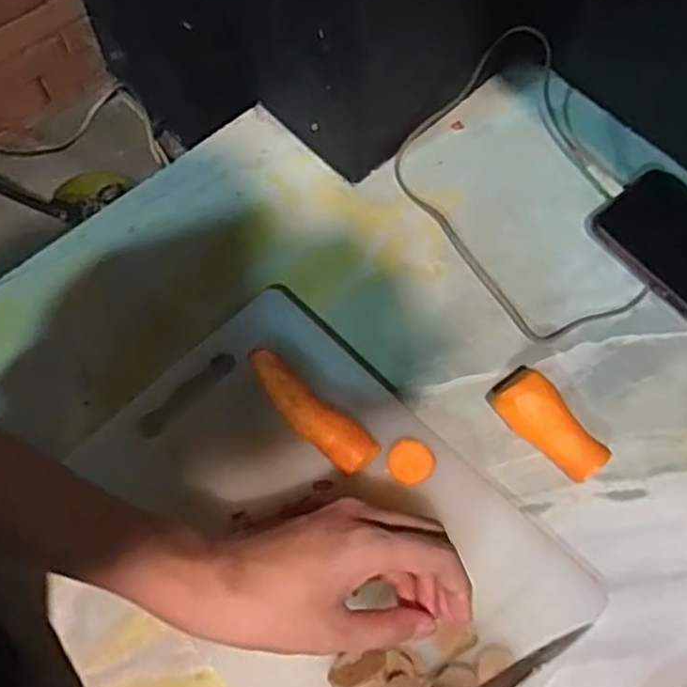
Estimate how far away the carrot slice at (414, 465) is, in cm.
45.2
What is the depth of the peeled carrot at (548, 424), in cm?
45.8
